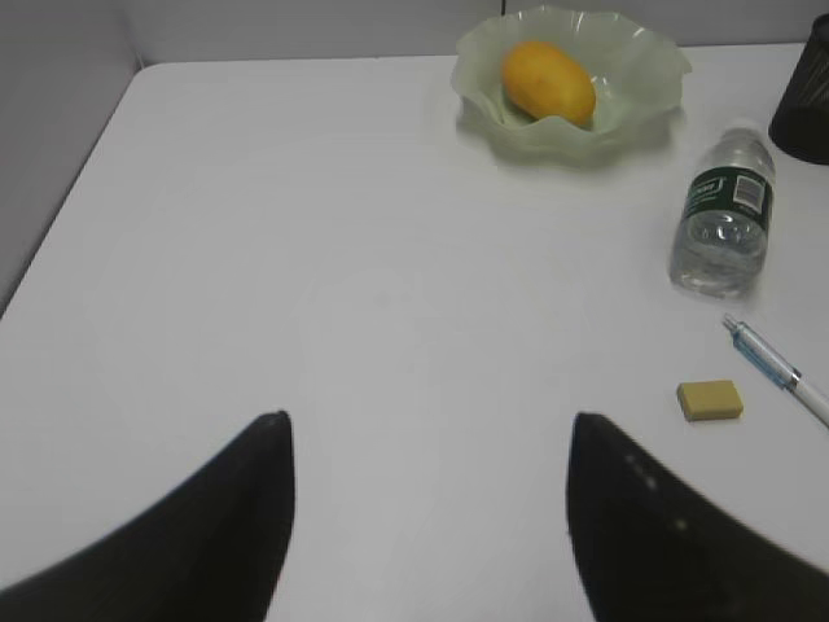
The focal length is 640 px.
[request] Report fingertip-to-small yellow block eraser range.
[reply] 322 mm
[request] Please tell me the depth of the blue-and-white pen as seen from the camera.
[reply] 403 mm
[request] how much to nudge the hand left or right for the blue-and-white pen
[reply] Right: 227 mm
